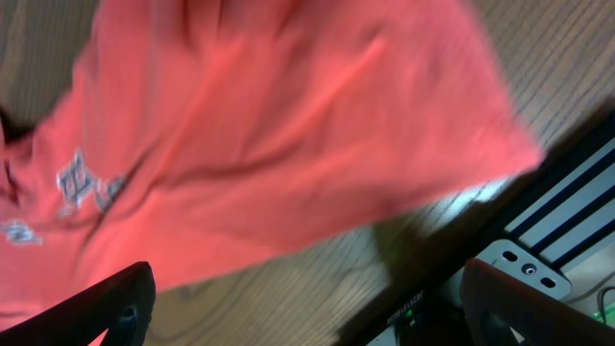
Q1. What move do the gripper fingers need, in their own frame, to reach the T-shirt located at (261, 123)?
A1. left 3.4 centimeters / up 0.4 centimeters / forward 16.5 centimeters

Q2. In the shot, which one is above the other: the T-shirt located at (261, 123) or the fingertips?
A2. the T-shirt located at (261, 123)

